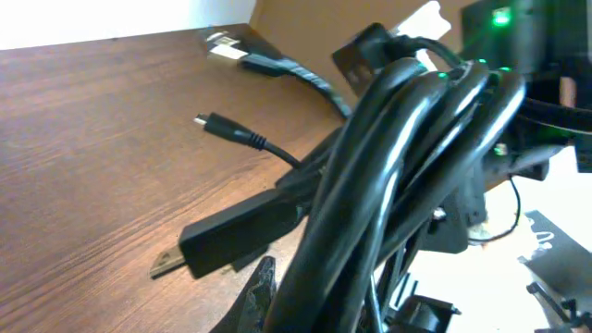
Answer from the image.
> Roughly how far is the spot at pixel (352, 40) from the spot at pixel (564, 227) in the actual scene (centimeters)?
285.1 centimeters
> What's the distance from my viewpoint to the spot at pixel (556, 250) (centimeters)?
229.6 centimeters
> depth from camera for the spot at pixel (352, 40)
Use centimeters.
19.8 centimeters
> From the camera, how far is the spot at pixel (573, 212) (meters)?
2.139 meters
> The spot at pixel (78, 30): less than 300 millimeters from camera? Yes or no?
no
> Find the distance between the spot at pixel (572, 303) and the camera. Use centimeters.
233.4 centimeters
